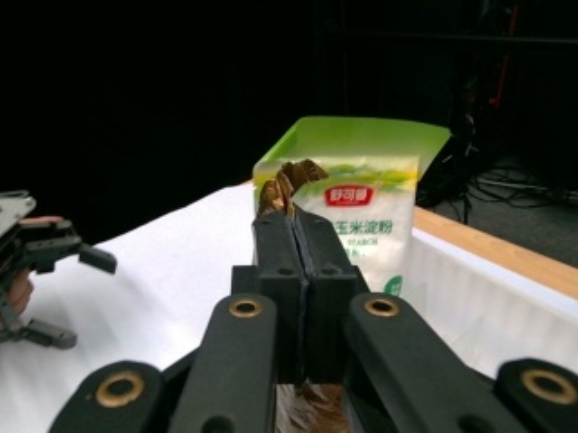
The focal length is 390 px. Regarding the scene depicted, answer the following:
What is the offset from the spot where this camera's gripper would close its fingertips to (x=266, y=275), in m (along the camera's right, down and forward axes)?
(-0.004, 0.005, -0.033)

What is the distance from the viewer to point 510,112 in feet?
6.198

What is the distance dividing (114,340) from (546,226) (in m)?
1.660

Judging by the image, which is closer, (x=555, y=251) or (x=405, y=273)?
(x=405, y=273)

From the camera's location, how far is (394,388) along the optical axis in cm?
5.5

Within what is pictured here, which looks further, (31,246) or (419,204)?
(419,204)

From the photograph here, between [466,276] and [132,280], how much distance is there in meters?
0.361

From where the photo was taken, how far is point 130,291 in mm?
448

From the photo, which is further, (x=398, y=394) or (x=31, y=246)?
(x=31, y=246)

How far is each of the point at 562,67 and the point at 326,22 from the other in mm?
888

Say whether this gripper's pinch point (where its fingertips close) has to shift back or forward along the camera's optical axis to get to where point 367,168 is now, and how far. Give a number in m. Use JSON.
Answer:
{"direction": "forward", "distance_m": 0.201}

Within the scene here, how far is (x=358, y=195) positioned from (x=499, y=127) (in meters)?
1.924

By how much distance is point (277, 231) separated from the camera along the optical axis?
102mm

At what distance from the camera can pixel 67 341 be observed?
1.064ft

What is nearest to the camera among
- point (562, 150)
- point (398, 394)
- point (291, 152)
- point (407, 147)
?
point (398, 394)

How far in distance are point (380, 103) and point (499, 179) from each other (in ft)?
2.726

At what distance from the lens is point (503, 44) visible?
99.6 centimetres

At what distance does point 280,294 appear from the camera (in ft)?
0.260

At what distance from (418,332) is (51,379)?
398mm

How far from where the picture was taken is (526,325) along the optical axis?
28.3 centimetres

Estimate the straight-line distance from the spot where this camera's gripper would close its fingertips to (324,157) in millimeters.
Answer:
196

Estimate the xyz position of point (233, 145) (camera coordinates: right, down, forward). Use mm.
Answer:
(-209, -268, 1463)

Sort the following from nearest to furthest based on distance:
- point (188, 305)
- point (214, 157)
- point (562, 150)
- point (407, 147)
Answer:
point (407, 147) < point (188, 305) < point (214, 157) < point (562, 150)

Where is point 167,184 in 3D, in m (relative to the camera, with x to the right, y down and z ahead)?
(-0.426, -0.111, 1.340)

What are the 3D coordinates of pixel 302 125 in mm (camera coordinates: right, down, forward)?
(9, -64, 276)

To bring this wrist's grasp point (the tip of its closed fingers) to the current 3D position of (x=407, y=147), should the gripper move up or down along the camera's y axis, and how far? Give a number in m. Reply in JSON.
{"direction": "up", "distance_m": 0.062}

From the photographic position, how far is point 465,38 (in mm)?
1057
